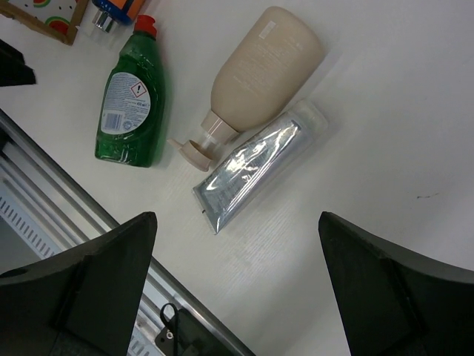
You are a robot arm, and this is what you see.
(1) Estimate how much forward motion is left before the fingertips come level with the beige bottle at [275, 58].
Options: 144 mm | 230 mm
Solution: 230 mm
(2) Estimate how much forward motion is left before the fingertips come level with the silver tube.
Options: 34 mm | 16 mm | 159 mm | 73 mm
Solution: 159 mm
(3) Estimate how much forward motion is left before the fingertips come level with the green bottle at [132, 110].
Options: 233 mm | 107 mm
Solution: 233 mm
